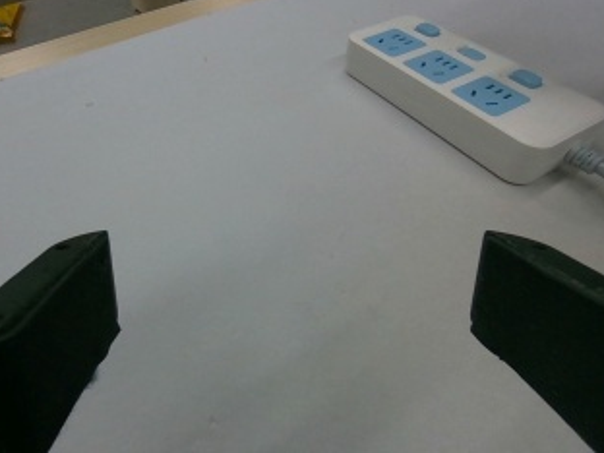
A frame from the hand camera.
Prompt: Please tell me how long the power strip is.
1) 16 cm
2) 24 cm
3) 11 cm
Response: 1) 16 cm

